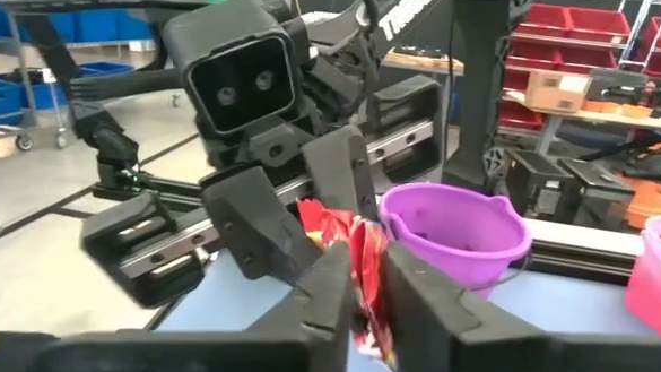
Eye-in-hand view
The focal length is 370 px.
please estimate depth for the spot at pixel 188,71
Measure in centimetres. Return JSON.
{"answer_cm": 14.6}
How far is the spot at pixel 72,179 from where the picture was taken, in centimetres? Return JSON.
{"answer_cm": 253.6}
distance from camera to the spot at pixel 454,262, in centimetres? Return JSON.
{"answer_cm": 34.6}
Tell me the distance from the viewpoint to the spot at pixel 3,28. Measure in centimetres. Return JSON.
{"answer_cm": 270.4}
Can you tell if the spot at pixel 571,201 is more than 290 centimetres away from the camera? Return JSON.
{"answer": false}
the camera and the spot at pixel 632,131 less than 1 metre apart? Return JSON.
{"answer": false}
